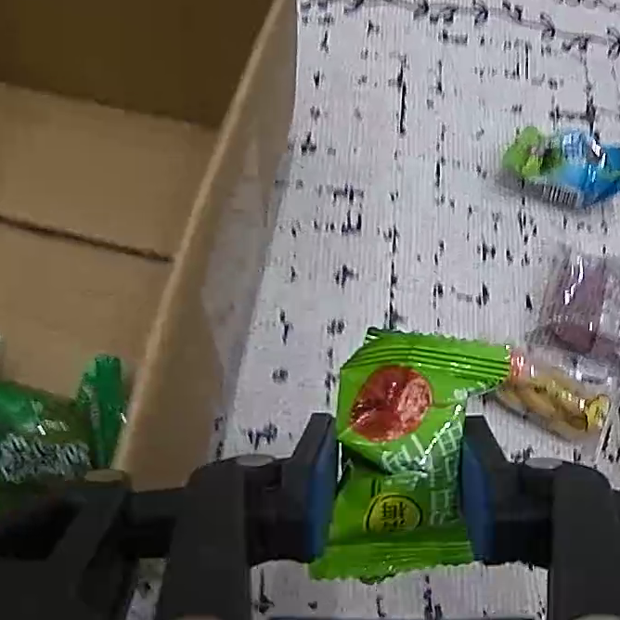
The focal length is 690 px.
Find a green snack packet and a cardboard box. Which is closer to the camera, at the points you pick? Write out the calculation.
Green snack packet: pixel (408, 387), depth ≈ 13.9 cm
Cardboard box: pixel (37, 135), depth ≈ 26.9 cm
Compare the depths: 13.9 < 26.9
Closer: green snack packet
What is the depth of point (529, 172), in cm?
30.3
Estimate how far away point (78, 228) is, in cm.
25.3
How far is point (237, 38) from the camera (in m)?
0.251
